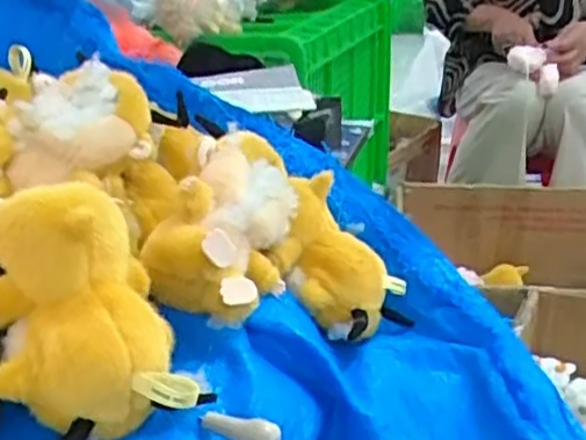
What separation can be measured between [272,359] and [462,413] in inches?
5.80

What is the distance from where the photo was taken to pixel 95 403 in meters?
0.406

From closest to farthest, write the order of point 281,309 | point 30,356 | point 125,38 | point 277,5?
point 30,356 < point 281,309 < point 125,38 < point 277,5

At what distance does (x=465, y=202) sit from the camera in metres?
1.533

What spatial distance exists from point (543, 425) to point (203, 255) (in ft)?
0.921

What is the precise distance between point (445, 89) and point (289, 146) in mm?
1319

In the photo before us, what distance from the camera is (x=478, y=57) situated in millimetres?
1689

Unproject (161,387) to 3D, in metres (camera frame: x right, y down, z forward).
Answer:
(-0.071, 0.090, 0.410)

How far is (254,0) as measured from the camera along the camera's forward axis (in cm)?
119.0

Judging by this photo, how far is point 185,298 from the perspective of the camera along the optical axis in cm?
51.8

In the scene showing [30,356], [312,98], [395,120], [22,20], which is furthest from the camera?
[395,120]

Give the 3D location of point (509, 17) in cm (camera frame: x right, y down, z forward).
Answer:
(41.2, -38.3, 144.6)

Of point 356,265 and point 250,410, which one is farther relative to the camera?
point 356,265

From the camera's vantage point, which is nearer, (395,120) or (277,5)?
(277,5)

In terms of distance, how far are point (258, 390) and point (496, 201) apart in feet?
3.680

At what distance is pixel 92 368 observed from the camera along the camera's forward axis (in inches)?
15.82

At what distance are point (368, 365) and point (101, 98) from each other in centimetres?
28.2

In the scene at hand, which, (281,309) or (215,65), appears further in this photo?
(215,65)

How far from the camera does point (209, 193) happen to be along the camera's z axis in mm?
517

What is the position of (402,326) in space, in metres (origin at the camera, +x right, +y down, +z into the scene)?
(0.090, 0.088, 0.628)

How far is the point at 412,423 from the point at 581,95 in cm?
121.9

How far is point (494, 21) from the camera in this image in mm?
1539

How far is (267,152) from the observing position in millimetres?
571
